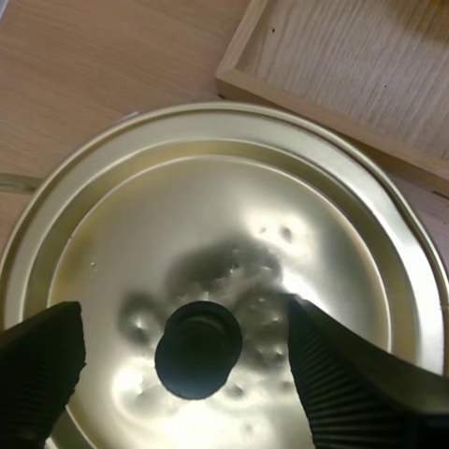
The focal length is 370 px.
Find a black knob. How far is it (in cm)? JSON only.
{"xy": [196, 349], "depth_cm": 10.5}
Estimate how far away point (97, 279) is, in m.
0.141
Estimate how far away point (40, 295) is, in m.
0.142
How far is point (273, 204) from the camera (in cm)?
13.4
